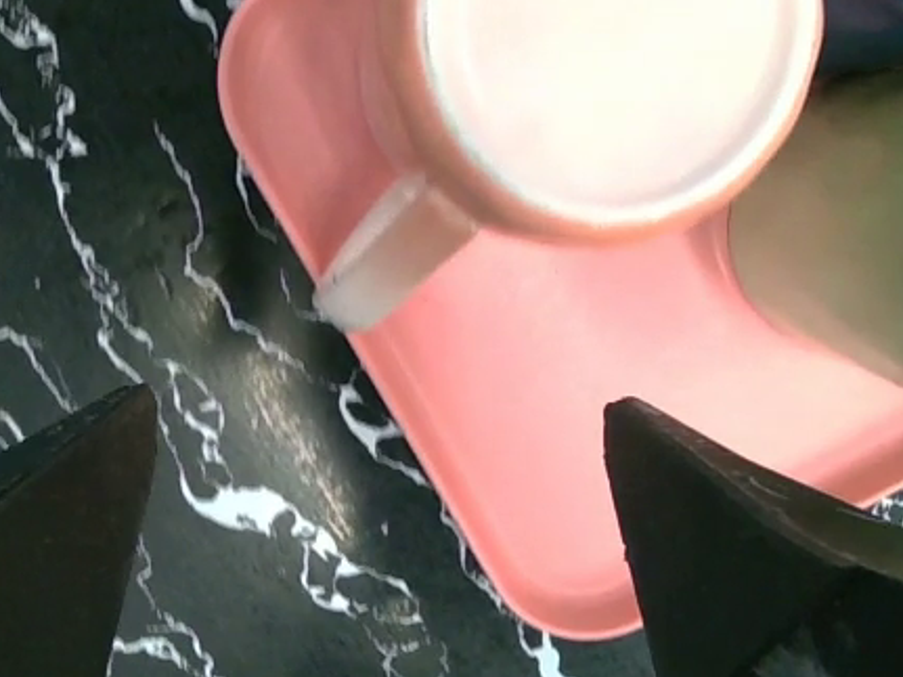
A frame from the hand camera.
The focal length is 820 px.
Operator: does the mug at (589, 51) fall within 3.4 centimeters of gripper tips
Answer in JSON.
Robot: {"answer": false}
